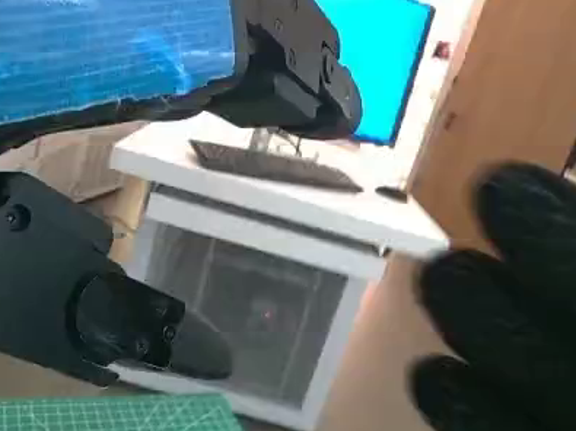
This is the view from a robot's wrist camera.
Question: Depth check: which is nearer the camera, the surface at (225, 178) or the surface at (360, 60)? Use a full sentence.
Answer: Checking the surface at (225, 178) against the surface at (360, 60), the one with less depth is the surface at (225, 178).

Question: Depth check: which is nearer the camera, the surface at (451, 408) or the surface at (344, 227)? Use a full sentence.
Answer: Checking the surface at (451, 408) against the surface at (344, 227), the one with less depth is the surface at (451, 408).

Question: Depth check: which is nearer the camera, the surface at (196, 208) or the surface at (407, 74)? Use a full sentence.
Answer: Checking the surface at (196, 208) against the surface at (407, 74), the one with less depth is the surface at (196, 208).

Question: Based on this photo, what's the distance between the surface at (196, 208) and the surface at (369, 273) (inches)? Use a full sentence.
Answer: The surface at (196, 208) and the surface at (369, 273) sit about 15.2 inches from each other.

Question: Tell me the distance between the camera and the surface at (369, 273). [inches] Use a full sentence.
Answer: The surface at (369, 273) lies at roughly 48.1 inches from the camera.

